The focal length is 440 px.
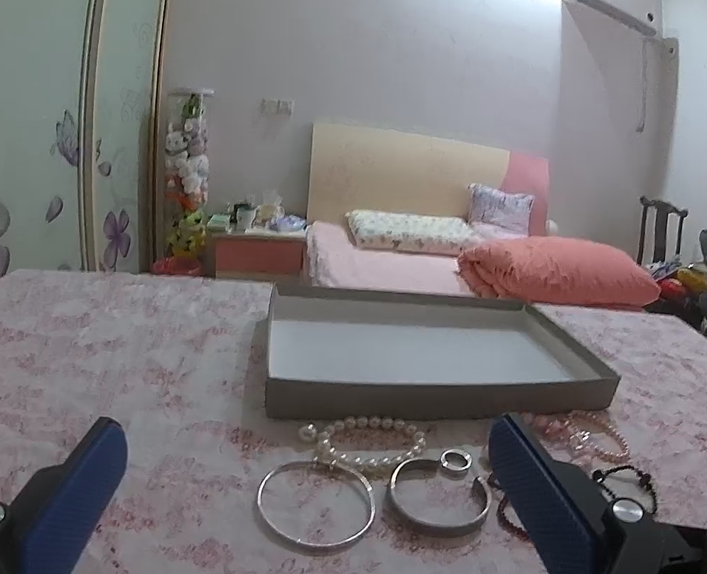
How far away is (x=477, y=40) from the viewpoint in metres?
2.264

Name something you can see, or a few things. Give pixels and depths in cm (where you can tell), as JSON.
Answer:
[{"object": "thin silver bangle", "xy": [315, 503]}, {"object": "wide silver cuff", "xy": [440, 497], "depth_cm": 24.8}, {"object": "small silver ring", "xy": [454, 460]}, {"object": "white pearl bracelet", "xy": [369, 441]}, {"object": "shallow grey box", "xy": [436, 391], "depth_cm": 31.9}]

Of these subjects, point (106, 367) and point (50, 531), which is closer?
point (50, 531)

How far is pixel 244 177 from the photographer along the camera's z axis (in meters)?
2.323

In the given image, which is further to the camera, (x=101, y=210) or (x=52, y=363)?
(x=101, y=210)

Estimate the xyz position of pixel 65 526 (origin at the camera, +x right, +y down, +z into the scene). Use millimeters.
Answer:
(-56, 48, 63)

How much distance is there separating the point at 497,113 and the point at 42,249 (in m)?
2.455

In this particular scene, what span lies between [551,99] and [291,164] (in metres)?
1.723

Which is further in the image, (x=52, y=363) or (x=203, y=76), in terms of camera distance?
(x=203, y=76)

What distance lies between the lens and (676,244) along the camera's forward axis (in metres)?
2.387

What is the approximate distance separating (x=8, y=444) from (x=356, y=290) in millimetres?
390

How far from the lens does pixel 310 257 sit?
1976 mm

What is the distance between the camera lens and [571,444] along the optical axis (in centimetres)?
30.8

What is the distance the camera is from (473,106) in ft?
7.836

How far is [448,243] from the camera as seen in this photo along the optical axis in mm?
2070

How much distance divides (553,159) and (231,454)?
2846 mm

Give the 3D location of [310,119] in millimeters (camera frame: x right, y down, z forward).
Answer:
(-221, -925, 2283)

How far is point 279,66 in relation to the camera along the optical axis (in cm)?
216.3
